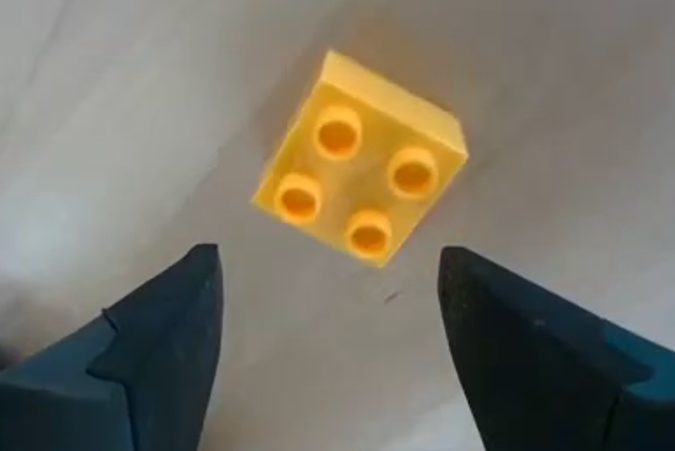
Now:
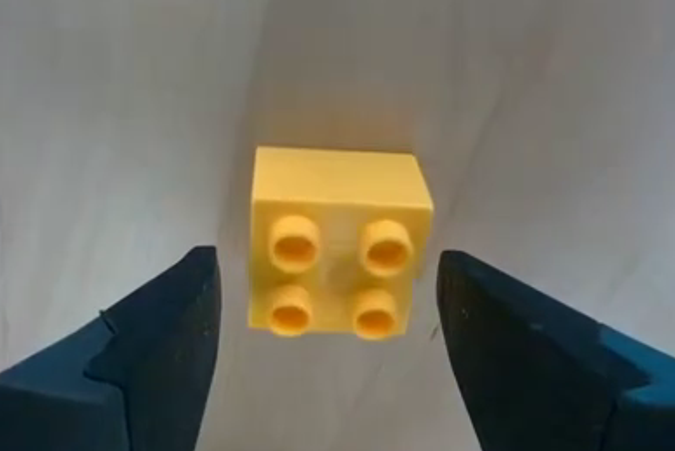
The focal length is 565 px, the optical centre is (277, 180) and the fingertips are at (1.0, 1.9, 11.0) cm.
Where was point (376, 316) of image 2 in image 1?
[373, 235]
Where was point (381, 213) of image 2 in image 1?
[421, 141]
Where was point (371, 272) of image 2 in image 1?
[389, 189]
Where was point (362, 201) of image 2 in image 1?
[409, 123]
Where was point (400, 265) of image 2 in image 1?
[420, 192]
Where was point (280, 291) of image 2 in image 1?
[300, 177]
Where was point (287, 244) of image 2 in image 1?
[332, 131]
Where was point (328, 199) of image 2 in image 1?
[382, 108]
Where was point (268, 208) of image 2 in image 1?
[330, 92]
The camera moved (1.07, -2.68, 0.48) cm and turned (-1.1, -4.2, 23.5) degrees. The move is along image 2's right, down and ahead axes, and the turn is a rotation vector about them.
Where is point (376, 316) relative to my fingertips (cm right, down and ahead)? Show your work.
Same point in image 1: (373, 235)
Lens distortion: small
Without the rotation = (373, 235) rotated by (1.1, 4.2, -23.5) degrees = (427, 173)
Disparity in y = 173 - 316 = -143 px
Pixels from centre = 173 - 180 = -7 px
Depth = (focal length · move down - pixels from centre · move ahead) / disparity = (565 · (-2.68) - (-7) · 0.48) / (-143) = (-1514.2 - (-3.36)) / (-143) = -1510.84 / (-143) = 10.6 cm
Right of the camera = (x - centre x) · depth / focal length = (376 - 277) · 10.6 / 565 = 1.9 cm
Down from the camera = (y - centre y) · depth / focal length = (316 - 180) · 10.6 / 565 = 2.6 cm
Offset = (right, down, depth) - fingertips = (1.9, 2.6, 10.6) - (1.0, 1.9, 11.0) = (0.9, 0.7, -0.4) cm
Between the fingers? yes
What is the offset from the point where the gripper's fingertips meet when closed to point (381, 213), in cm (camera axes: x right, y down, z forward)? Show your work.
Same point in image 1: (421, 141)
Lens distortion: small
Without the rotation = (421, 141) rotated by (1.1, 4.2, -23.5) degrees = (435, 66)
Disparity in y = 66 - 213 = -147 px
Pixels from centre = 66 - 180 = -114 px
Depth = (focal length · move down - pixels from centre · move ahead) / disparity = (565 · (-2.68) - (-114) · 0.48) / (-147) = (-1514.2 - (-54.72)) / (-147) = -1459.48 / (-147) = 9.9 cm
Right of the camera = (x - centre x) · depth / focal length = (381 - 277) · 9.9 / 565 = 1.8 cm
Down from the camera = (y - centre y) · depth / focal length = (213 - 180) · 9.9 / 565 = 0.6 cm
Offset = (right, down, depth) - fingertips = (1.8, 0.6, 9.9) - (1.0, 1.9, 11.0) = (0.8, -1.3, -1.1) cm
Between the fingers? maybe
